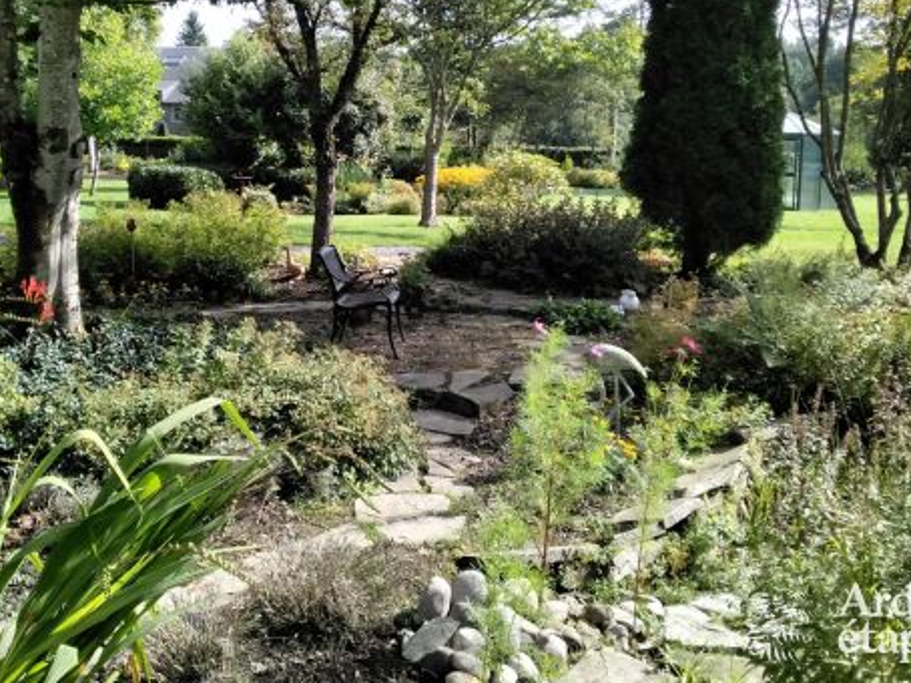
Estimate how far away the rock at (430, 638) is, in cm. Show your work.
Edges: (402, 656), (459, 622)
Actual span ≈ 18.8 cm
Apparent span = √((459 - 402)² + (656 - 622)²) = 66 px
Focal length ≈ 950 px
Distance from the camera = focal length · actual span / apparent span = 950 · 18.8 / 66 = 270.6 cm
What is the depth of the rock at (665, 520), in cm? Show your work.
Edges: (612, 524), (703, 504)
Actual span ≈ 36.9 cm
Apparent span = √((703 - 612)² + (524 - 504)²) = 93 px
Distance from the camera = focal length · actual span / apparent span = 950 · 36.9 / 93 = 376.9 cm
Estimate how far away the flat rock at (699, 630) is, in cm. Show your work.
Edges: (662, 619), (748, 641)
Actual span ≈ 26.7 cm
Apparent span = √((748 - 662)² + (641 - 619)²) = 89 px
Distance from the camera = focal length · actual span / apparent span = 950 · 26.7 / 89 = 285.0 cm
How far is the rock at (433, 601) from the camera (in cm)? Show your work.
Edges: (434, 575), (434, 619)
Actual span ≈ 12.9 cm
Apparent span = 619 - 575 = 44 px
Distance from the camera = focal length · actual span / apparent span = 950 · 12.9 / 44 = 278.5 cm
